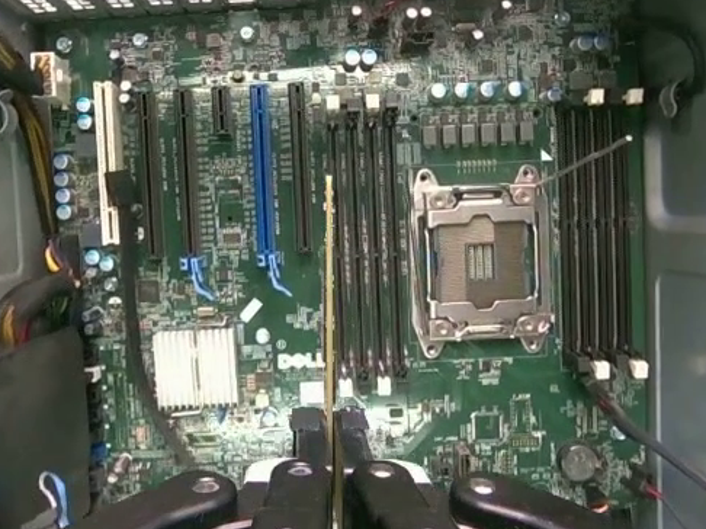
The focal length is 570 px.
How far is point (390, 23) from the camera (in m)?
0.309
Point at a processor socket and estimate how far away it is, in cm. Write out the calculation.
Pixel: (480, 237)
Opposite edges: (477, 185), (483, 339)
Size in the image = √((483 - 477)² + (339 - 185)²) = 154 px
Actual size ≈ 8.4 cm
Distance = focal length × actual size / size in the image = 570 × 8.4 / 154 = 31.1 cm
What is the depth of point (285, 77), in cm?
31.2
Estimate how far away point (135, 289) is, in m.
0.317
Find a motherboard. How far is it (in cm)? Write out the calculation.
Pixel: (467, 118)
Opposite edges: (83, 250), (640, 226)
Size in the image = √((640 - 83)² + (250 - 226)²) = 558 px
Actual size ≈ 30.7 cm
Distance = focal length × actual size / size in the image = 570 × 30.7 / 558 = 31.4 cm
